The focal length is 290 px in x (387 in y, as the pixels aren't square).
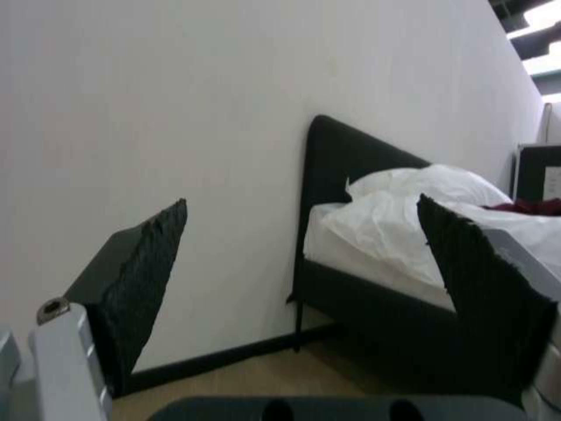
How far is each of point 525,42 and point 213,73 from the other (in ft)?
21.216

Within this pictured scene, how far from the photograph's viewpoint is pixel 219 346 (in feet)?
3.565

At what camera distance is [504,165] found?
309.0 cm

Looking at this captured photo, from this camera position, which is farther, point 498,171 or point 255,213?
point 498,171

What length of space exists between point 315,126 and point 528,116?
368.8 cm

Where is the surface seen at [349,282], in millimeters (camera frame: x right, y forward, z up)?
(256, 1070, -204)

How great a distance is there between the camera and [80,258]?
78.4cm

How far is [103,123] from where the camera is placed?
798mm

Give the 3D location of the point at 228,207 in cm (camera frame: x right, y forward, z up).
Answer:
(-20.0, 107.3, 0.6)

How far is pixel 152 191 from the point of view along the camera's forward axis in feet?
2.936

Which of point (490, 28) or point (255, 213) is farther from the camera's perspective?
point (490, 28)

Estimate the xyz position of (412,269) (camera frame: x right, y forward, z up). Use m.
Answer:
(0.400, 0.872, -0.139)

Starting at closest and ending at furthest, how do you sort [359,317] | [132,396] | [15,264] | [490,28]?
[15,264], [132,396], [359,317], [490,28]

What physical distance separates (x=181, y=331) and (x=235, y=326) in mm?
219

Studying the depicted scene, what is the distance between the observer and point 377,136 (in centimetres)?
160.6

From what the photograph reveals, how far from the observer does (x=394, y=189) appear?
116.1cm

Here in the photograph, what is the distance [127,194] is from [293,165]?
66.7 centimetres

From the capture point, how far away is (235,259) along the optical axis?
3.640 feet

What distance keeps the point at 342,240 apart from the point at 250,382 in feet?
1.687

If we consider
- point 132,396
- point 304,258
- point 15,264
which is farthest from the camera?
point 304,258

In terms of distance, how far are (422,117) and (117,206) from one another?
181.9 cm

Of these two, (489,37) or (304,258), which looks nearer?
(304,258)

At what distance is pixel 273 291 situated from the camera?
4.072 ft
